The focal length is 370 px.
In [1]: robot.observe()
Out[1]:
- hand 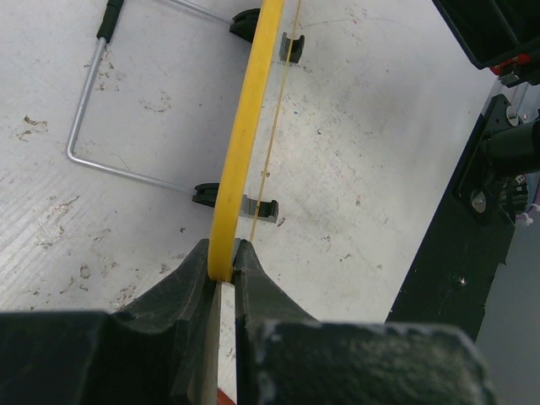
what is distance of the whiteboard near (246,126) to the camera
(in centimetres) 8.8 centimeters
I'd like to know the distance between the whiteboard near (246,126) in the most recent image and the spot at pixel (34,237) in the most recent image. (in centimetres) 20.7 centimeters
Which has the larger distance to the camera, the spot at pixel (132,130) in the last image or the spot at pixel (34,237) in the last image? The spot at pixel (132,130) in the last image
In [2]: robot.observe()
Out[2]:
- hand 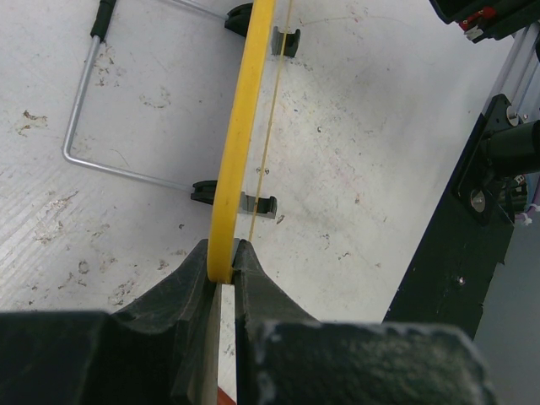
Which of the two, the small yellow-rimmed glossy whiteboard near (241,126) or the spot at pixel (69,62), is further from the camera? The spot at pixel (69,62)
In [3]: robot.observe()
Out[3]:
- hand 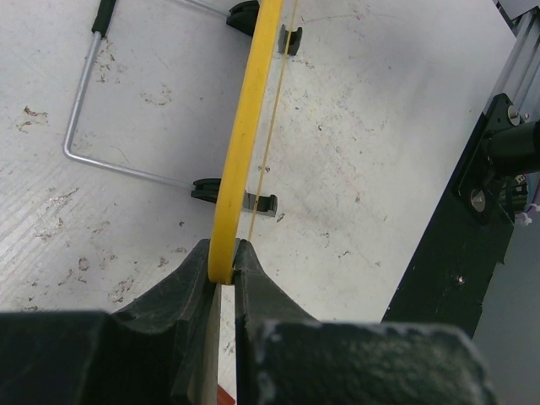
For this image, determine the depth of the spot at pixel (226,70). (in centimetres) 31.7 centimeters
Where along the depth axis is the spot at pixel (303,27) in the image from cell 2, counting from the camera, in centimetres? 37.2 centimeters
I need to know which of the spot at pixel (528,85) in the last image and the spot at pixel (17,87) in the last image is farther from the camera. The spot at pixel (528,85) in the last image
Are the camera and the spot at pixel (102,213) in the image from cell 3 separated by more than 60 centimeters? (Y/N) N
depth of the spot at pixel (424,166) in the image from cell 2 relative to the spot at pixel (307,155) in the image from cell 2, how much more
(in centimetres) 8.8 centimeters
